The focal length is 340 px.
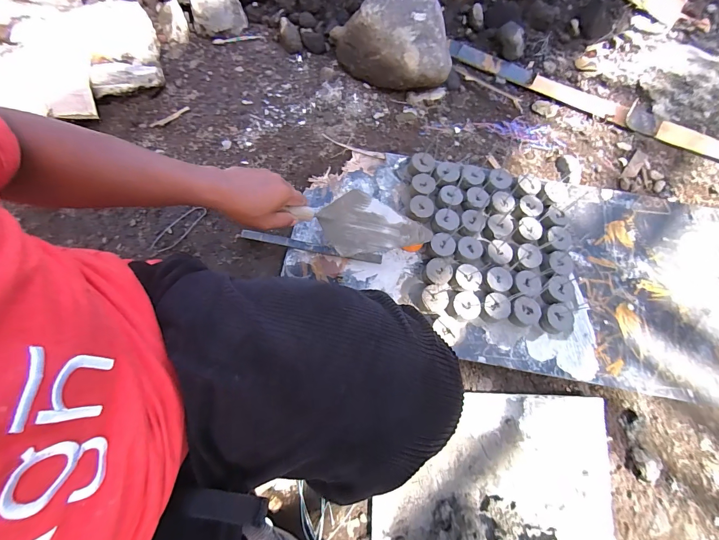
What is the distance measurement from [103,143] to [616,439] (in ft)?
3.083

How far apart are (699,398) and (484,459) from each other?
0.423 metres

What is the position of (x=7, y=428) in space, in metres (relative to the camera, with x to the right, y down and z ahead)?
(-0.183, 0.082, 0.178)

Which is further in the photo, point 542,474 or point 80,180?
point 542,474

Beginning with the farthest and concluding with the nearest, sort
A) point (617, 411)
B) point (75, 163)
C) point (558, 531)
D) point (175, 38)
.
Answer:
1. point (175, 38)
2. point (617, 411)
3. point (558, 531)
4. point (75, 163)

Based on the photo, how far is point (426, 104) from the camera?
35.74 inches

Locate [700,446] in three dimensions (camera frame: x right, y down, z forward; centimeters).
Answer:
(66.2, 34.2, 66.4)

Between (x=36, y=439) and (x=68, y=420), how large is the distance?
2.2cm

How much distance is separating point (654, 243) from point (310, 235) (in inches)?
29.60

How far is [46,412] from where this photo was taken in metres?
0.198

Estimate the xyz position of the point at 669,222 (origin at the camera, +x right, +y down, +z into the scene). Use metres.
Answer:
(0.695, -0.106, 0.767)

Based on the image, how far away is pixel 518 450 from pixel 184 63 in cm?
118.9

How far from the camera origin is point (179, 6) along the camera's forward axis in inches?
36.97

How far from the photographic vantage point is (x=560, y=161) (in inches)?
33.31

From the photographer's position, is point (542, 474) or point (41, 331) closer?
point (41, 331)

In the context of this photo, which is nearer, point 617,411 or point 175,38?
point 617,411

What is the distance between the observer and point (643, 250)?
745 millimetres

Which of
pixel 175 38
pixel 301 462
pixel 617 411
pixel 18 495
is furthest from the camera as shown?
pixel 175 38

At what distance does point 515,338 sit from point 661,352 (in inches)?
11.23

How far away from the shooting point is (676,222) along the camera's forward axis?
2.520 feet

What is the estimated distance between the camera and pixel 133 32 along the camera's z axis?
88.5 centimetres

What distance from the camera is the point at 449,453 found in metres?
0.641

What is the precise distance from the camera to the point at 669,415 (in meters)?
0.675
